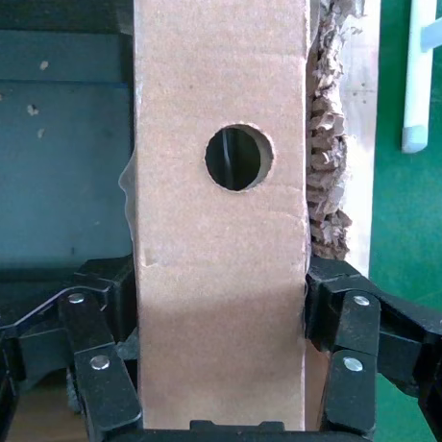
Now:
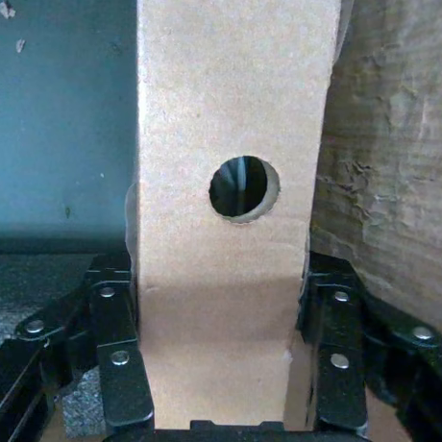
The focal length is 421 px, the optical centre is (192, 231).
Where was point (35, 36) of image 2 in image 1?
[52, 126]
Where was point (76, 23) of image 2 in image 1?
[80, 117]
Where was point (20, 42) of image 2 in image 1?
[41, 131]
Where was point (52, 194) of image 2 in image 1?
[61, 236]
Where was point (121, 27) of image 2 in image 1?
[111, 118]
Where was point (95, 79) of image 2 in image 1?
[93, 154]
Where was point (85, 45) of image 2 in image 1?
[86, 131]
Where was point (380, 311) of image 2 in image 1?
on the gripper
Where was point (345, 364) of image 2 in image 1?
on the gripper
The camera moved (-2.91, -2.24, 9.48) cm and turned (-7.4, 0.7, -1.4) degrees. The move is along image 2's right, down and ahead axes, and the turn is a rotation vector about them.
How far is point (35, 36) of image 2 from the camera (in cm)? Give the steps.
In image 1: (52, 126)
Lens distortion: small
Without the rotation = (52, 126) rotated by (7.4, -0.7, 1.4) degrees = (44, 62)
Disparity in y = 62 - 36 = 26 px
Pixels from centre = 62 - 231 = -169 px
Depth = (focal length · move down - pixels from centre · move ahead) / disparity = (421 · (-2.24) - (-169) · 9.48) / 26 = (-943.04 - (-1602.12)) / 26 = 659.08 / 26 = 25.3 cm
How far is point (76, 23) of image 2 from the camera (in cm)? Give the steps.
In image 1: (80, 117)
Lens distortion: small
Without the rotation = (80, 117) rotated by (7.4, -0.7, 1.4) degrees = (73, 53)
Disparity in y = 53 - 23 = 30 px
Pixels from centre = 53 - 231 = -178 px
Depth = (focal length · move down - pixels from centre · move ahead) / disparity = (421 · (-2.24) - (-178) · 9.48) / 30 = (-943.04 - (-1687.44)) / 30 = 744.4 / 30 = 24.8 cm
